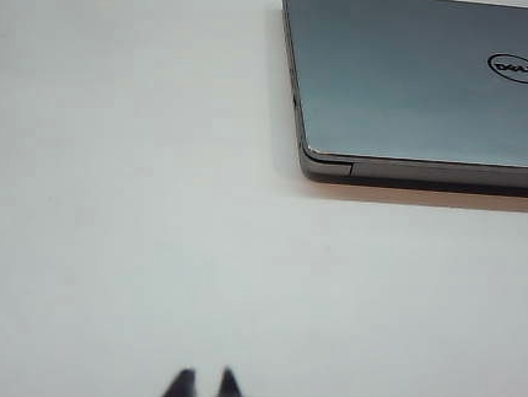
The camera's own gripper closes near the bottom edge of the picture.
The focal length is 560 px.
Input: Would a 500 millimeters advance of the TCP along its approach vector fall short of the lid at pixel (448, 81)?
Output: no
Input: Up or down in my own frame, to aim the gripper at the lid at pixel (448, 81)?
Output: down
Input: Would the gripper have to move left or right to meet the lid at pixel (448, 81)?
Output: right
